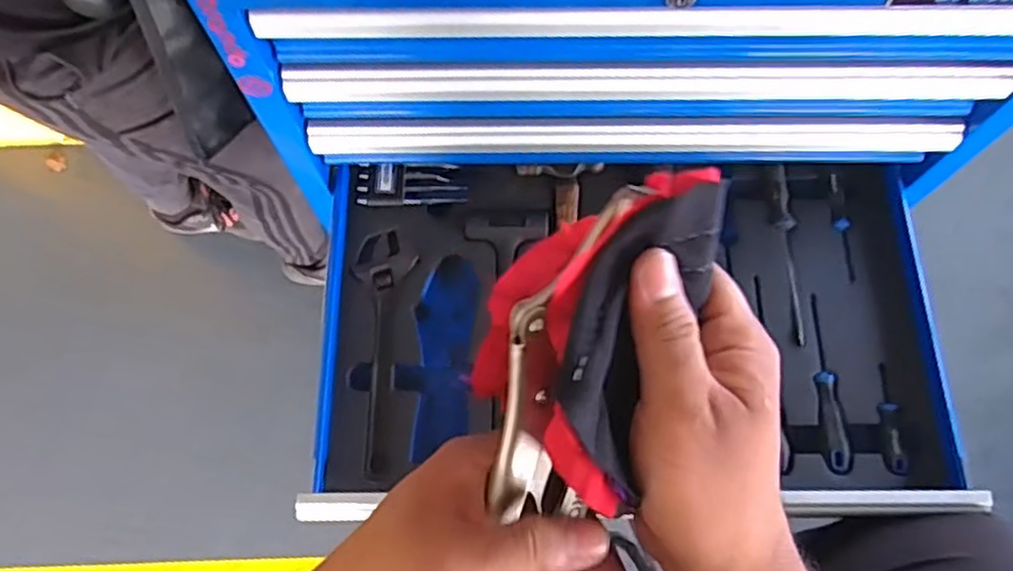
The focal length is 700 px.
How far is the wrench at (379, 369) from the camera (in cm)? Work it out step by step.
Edges: (399, 234), (362, 472)
Physical size across the view: about 23.8 cm
Apparent size = sqrt((399 - 362)^2 + (472 - 234)^2) = 241 px
Depth = focal length * physical size / apparent size = 700 * 23.8 / 241 = 69.1 cm
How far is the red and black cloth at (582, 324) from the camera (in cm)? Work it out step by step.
Edges: (658, 171), (540, 513)
Physical size across the view: about 13.8 cm
Apparent size = sqrt((658 - 540)^2 + (513 - 171)^2) = 362 px
Depth = focal length * physical size / apparent size = 700 * 13.8 / 362 = 26.7 cm
